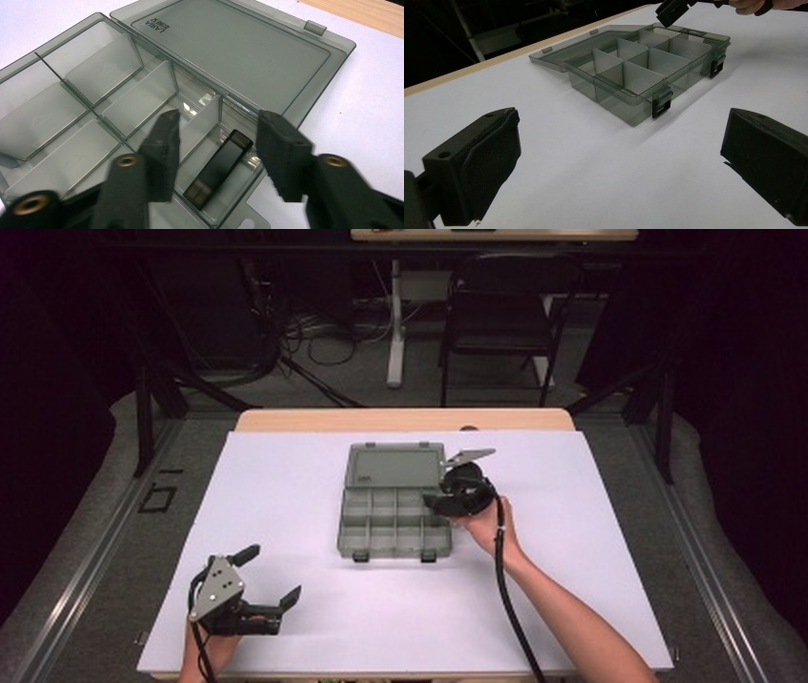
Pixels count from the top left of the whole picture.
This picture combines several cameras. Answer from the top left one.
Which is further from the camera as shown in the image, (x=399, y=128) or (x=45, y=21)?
(x=45, y=21)

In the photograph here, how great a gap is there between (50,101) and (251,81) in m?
0.162

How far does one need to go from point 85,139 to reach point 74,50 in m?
0.091

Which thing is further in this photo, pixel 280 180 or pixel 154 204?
pixel 154 204

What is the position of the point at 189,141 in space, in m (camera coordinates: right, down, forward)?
(-0.009, 0.019, 0.143)

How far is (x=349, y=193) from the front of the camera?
52 mm

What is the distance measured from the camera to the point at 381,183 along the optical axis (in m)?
0.142

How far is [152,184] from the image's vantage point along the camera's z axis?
0.235ft

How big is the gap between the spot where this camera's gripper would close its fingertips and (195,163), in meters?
0.055

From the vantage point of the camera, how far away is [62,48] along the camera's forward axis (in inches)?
6.80

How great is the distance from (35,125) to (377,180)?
9.80 inches

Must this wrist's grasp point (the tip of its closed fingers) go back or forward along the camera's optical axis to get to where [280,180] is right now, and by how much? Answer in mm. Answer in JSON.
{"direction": "back", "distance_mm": 36}

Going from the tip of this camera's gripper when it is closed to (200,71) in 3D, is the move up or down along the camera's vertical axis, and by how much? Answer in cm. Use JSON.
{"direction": "up", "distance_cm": 4.7}

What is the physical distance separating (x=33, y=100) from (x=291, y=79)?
20.2cm

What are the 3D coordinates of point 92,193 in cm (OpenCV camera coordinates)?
(-3.3, 2.4, 6.2)

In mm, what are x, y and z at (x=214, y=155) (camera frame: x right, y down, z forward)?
(9, 30, 150)

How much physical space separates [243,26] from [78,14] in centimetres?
20.6

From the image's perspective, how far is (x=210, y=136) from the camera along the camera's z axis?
0.164 meters

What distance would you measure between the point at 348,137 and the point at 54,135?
236 mm

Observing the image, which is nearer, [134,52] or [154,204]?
[154,204]

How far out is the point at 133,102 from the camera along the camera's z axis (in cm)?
14.9

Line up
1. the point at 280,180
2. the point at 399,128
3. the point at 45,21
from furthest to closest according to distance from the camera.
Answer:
the point at 45,21 > the point at 399,128 > the point at 280,180

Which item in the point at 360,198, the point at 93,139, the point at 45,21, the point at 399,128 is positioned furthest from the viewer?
the point at 45,21

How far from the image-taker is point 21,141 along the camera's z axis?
152 mm

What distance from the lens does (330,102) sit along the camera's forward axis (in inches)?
6.90

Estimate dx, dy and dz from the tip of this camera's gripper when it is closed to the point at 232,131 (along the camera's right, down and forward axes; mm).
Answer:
(15, 6, 44)

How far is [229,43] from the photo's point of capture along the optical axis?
21.2cm
